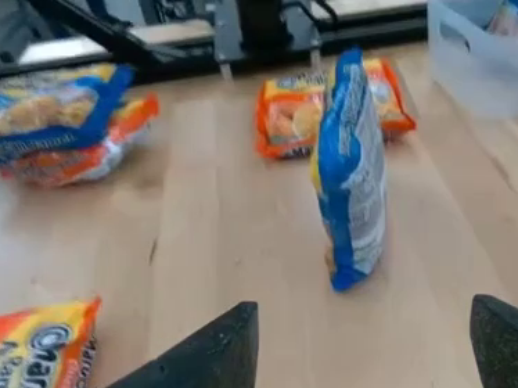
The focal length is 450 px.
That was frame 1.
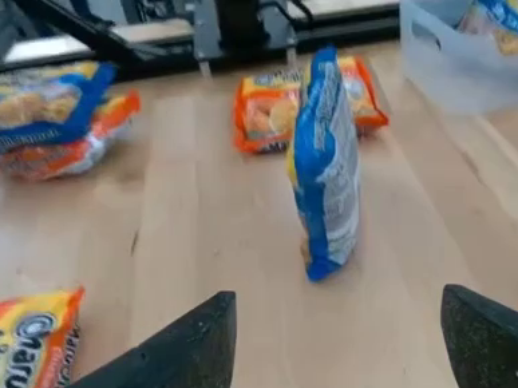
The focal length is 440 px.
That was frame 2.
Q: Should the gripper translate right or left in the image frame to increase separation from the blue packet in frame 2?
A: right
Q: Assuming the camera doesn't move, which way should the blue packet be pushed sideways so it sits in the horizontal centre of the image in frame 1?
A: right
